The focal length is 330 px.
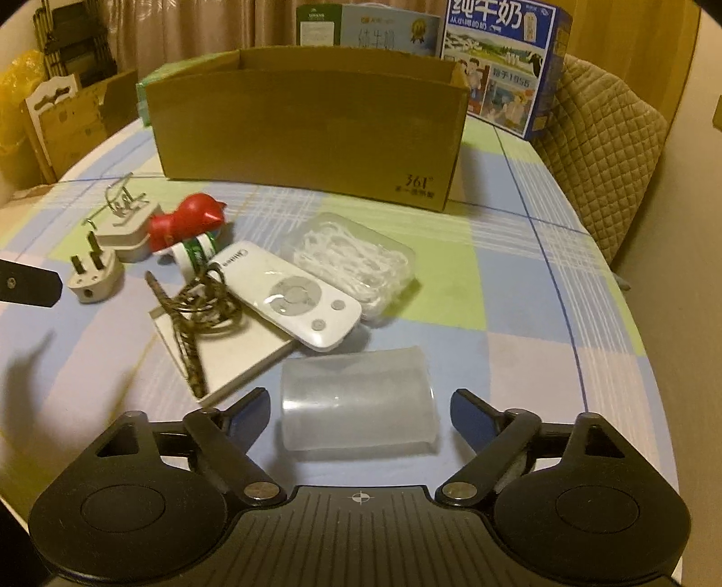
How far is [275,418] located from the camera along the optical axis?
6.84 inches

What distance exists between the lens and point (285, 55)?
378 millimetres

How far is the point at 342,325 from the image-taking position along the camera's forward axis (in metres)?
0.19

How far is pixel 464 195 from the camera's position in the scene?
0.34m

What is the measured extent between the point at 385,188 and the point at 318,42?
1.216 feet

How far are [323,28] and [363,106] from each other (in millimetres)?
338

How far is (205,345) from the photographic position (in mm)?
200

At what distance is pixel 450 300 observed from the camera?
24.2 cm

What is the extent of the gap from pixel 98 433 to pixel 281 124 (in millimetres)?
290

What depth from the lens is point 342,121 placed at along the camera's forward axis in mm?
262

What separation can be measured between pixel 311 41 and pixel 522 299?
54.1 centimetres

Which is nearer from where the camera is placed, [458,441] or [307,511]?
[307,511]

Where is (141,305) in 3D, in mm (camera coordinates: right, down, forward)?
(-167, -6, 219)

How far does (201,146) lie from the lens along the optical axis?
30.4cm

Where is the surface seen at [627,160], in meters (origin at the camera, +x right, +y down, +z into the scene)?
(0.626, -0.358, 0.543)

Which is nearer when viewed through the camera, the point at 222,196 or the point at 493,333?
the point at 493,333

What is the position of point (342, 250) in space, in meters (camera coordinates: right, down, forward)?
(-0.013, -0.044, 0.233)

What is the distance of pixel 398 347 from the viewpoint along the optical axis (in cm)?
21.1

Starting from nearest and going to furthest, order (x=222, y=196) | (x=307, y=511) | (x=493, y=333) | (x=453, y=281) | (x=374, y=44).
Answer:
(x=307, y=511) < (x=493, y=333) < (x=453, y=281) < (x=222, y=196) < (x=374, y=44)

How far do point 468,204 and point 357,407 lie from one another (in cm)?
26.2

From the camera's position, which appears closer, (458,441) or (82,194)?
(458,441)

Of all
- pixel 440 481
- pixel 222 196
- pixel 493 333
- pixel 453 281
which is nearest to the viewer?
pixel 440 481

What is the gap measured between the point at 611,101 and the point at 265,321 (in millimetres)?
813
